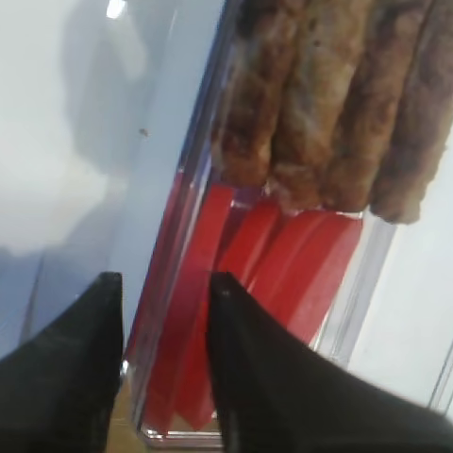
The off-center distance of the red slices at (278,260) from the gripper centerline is 35mm to the right.
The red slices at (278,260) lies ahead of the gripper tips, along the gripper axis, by 24mm.
